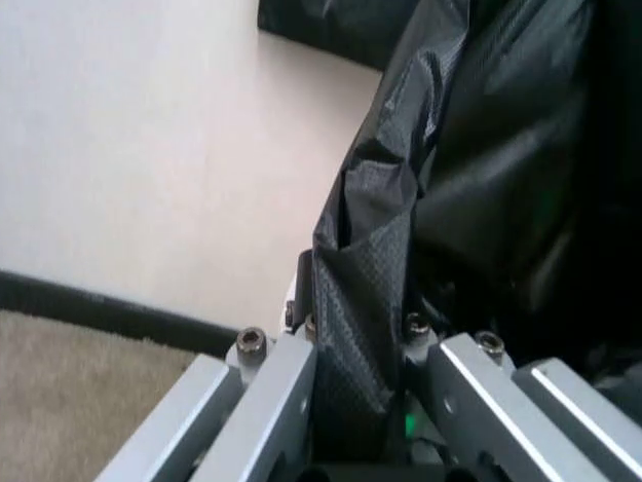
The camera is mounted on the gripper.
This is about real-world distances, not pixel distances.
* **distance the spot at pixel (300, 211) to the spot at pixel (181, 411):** 43.4cm
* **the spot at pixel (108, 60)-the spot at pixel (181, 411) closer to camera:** the spot at pixel (181, 411)
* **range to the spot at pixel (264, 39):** 42.0cm
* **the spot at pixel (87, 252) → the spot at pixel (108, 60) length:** 22.8cm
